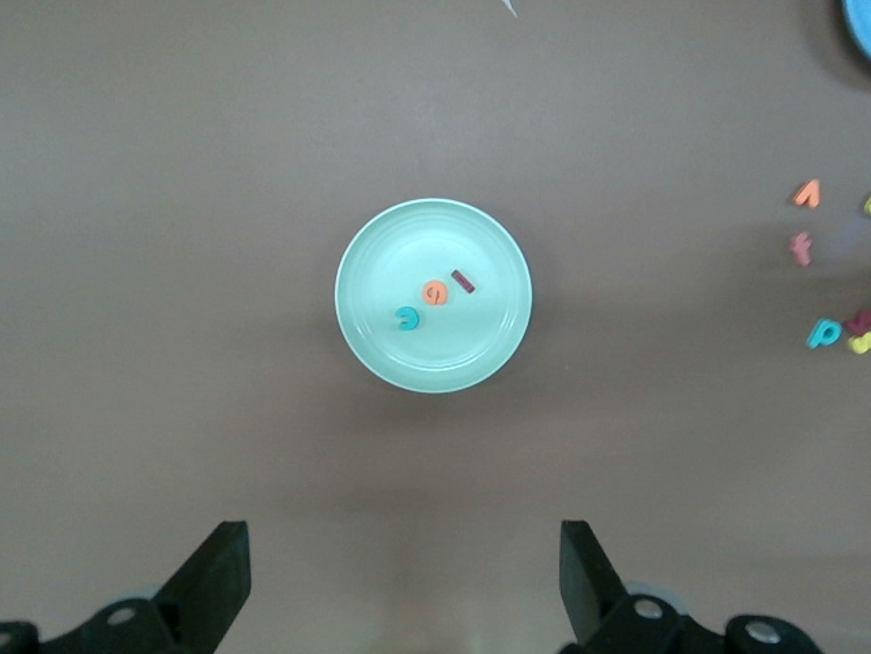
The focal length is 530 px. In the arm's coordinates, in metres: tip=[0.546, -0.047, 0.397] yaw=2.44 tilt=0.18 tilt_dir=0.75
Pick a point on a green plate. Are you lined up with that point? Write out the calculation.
Green plate: pixel (415, 241)
Where the gripper would land: (437, 292)
Gap right in the image ≈ -0.020 m
Gap up in the image ≈ 0.052 m
Image right, in the arm's axes = (cos(yaw), sin(yaw)) = (cos(2.44), sin(2.44)) = (-0.764, 0.645)
Image up, in the arm's axes = (-sin(yaw), cos(yaw)) = (-0.645, -0.764)
Move = gap right · image right + gap up · image up = -0.020 · (-0.764, 0.645) + 0.052 · (-0.645, -0.764) = (-0.018, -0.053) m
New position = tip + move = (0.546, -0.047) + (-0.018, -0.053) = (0.528, -0.100) m
Length of the move = √((-0.018)² + (-0.053)²) = 0.056 m
Lined up (within 0.02 m)? 0.056 ≥ 0.02, so no
